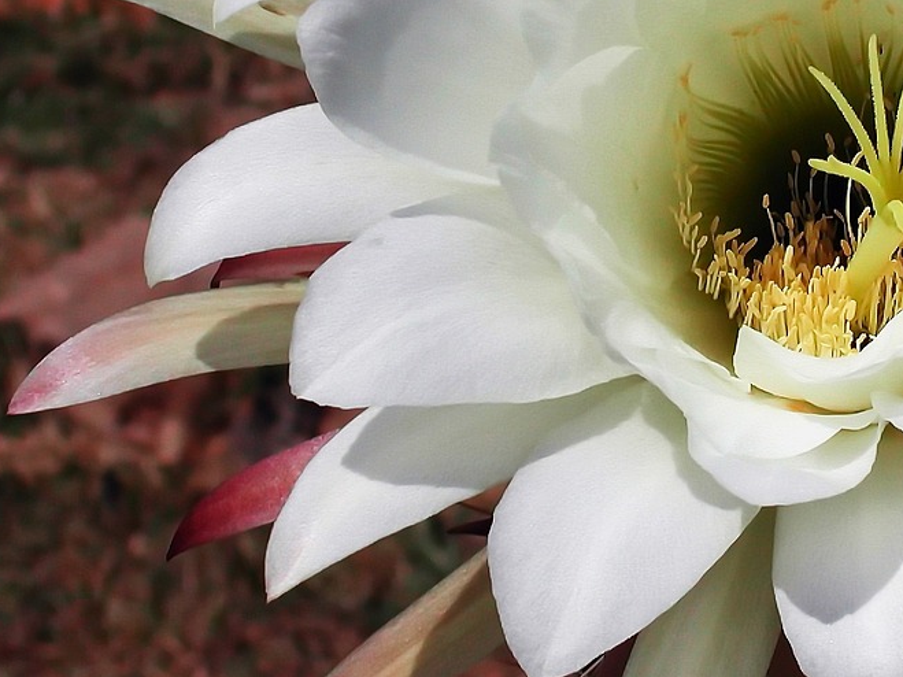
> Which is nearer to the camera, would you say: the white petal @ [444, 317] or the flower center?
the white petal
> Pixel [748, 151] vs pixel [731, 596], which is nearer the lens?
pixel [731, 596]
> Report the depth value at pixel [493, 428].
10.4 in
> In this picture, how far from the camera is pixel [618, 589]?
9.7 in
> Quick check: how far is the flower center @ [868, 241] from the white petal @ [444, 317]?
2.6 in
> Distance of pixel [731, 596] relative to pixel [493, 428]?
1.2 in
